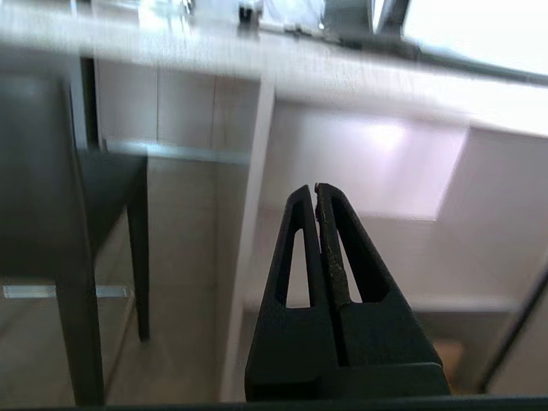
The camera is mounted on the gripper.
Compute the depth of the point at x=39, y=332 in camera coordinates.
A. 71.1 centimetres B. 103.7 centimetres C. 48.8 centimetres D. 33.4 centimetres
B.
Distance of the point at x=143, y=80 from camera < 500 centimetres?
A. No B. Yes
B.
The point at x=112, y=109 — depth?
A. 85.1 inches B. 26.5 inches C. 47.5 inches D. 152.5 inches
A.
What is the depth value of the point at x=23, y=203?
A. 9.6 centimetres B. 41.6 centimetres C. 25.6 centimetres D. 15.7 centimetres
B.
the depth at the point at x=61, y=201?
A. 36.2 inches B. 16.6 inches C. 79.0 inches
B.
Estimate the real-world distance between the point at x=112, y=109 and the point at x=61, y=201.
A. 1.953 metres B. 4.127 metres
A.
